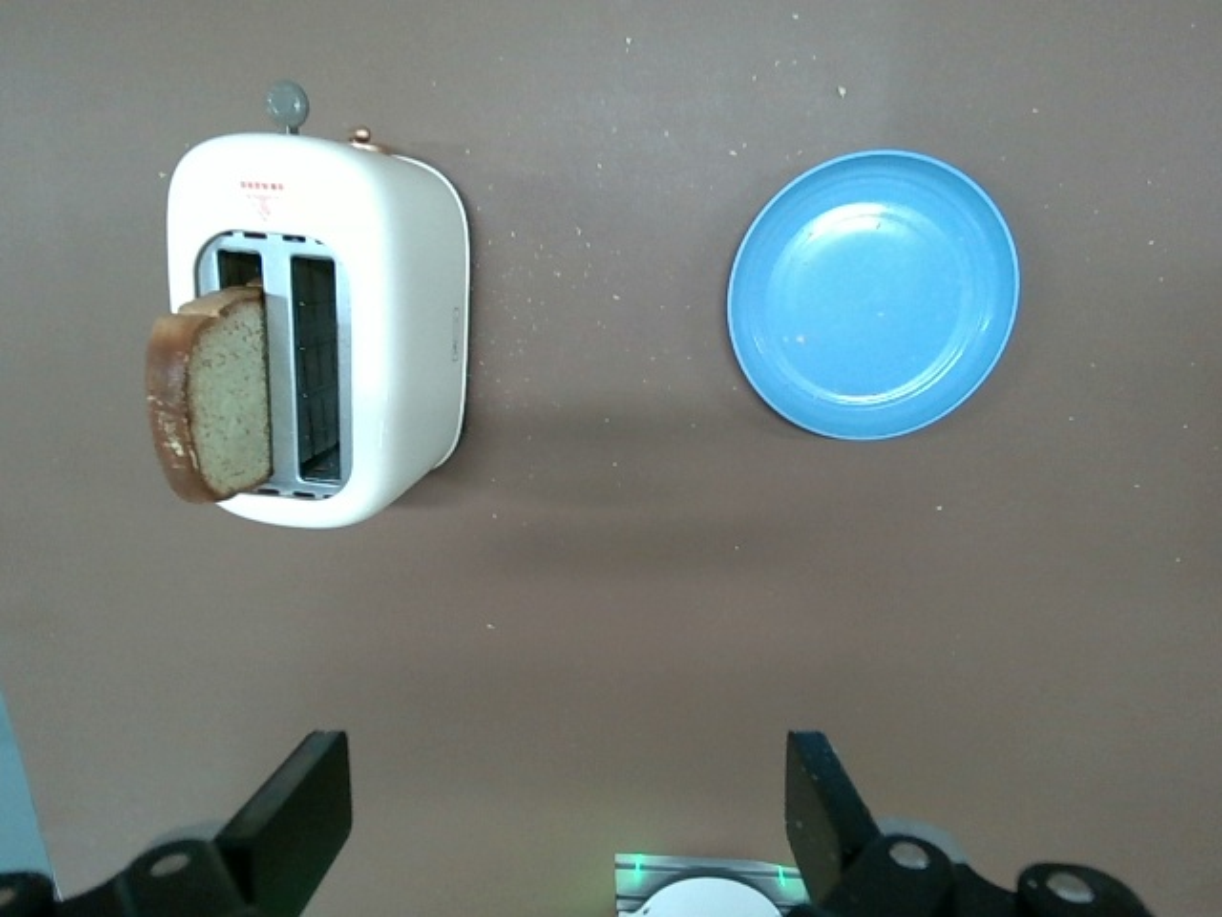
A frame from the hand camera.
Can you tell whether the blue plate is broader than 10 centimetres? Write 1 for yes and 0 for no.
1
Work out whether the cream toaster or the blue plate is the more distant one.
In terms of distance to the camera, between the cream toaster and the blue plate the larger belongs to the blue plate.
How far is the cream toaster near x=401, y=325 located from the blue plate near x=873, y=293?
The 3D distance between the cream toaster and the blue plate comes to 32.7 centimetres.
